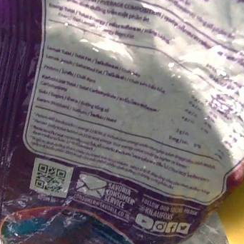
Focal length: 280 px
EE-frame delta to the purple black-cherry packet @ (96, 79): right 0.1 centimeters; up 4.4 centimeters; back 0.6 centimeters
